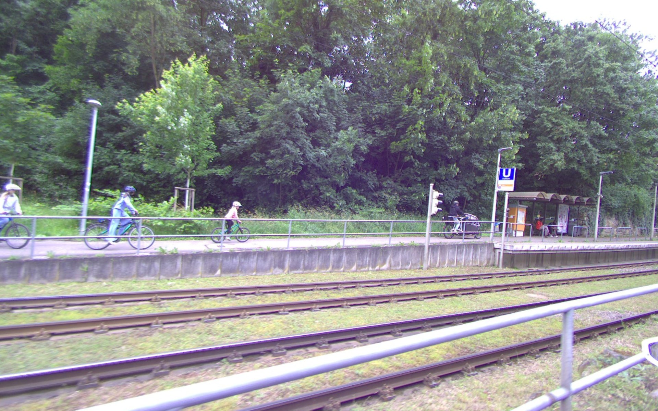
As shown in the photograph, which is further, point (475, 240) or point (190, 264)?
point (475, 240)

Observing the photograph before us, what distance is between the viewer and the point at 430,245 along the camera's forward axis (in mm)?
13270

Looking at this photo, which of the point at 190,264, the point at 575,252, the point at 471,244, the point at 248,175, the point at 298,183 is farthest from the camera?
the point at 575,252

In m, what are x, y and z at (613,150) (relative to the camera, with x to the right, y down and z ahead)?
(19.87, -3.92, 23.77)

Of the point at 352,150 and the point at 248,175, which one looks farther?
the point at 352,150

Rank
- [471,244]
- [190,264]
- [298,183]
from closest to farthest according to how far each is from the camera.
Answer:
[190,264]
[471,244]
[298,183]

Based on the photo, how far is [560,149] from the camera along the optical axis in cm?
2207

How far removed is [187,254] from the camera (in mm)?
8747

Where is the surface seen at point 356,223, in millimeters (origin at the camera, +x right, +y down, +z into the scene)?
(1158, 684, 15706)

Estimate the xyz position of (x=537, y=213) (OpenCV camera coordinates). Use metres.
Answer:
(14.28, 0.38, 23.41)

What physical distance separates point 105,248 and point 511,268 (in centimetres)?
1420

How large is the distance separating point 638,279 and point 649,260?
983 cm

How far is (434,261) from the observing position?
1345 centimetres

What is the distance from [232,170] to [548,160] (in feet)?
62.4

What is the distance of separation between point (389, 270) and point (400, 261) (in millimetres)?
1166

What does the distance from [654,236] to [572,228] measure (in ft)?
26.9

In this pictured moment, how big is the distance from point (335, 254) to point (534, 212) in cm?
1858

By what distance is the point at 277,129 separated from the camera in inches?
558

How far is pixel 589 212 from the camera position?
25.7 meters

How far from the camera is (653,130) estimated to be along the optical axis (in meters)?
27.4

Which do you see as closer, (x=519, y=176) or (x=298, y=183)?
(x=298, y=183)

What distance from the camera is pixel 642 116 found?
79.5 feet

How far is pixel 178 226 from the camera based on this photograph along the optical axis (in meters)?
11.6
